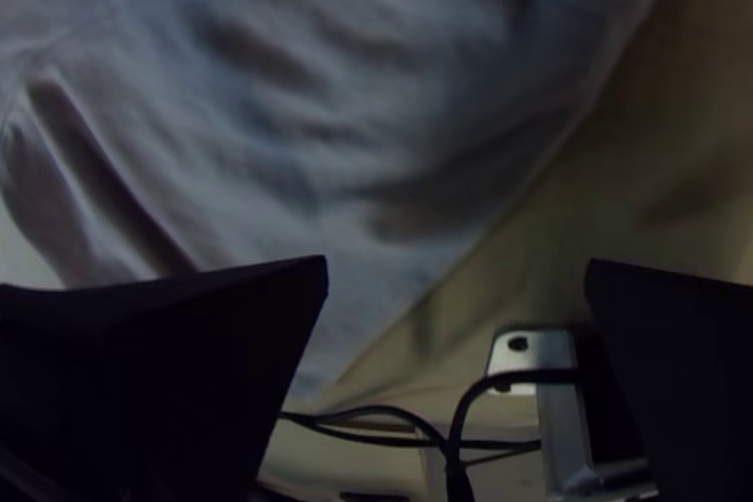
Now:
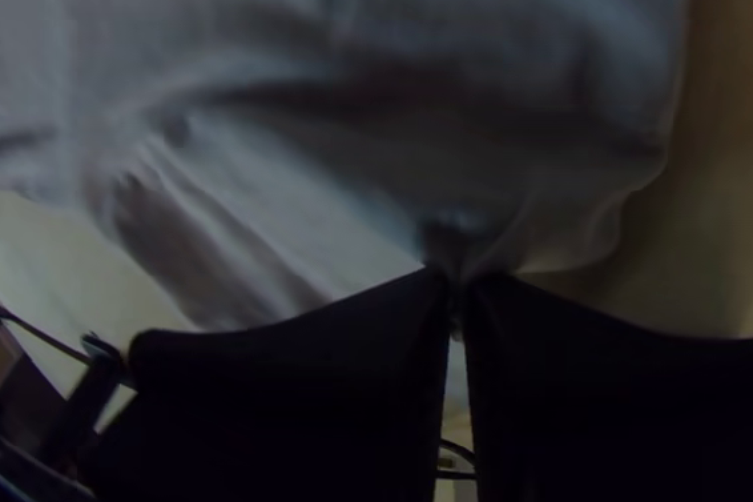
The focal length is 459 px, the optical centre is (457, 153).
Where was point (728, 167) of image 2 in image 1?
[730, 82]
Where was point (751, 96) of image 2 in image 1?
out of view
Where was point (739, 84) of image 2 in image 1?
out of view
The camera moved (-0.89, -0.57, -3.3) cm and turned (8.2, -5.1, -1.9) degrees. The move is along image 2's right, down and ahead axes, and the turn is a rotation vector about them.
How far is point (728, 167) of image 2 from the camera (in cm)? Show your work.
In image 1: (730, 82)
Lens distortion: too large to triangulate
Depth ≈ 12.4 cm
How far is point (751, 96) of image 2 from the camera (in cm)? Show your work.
In image 1: out of view, so can't triangulate
Depth ≈ 11.3 cm
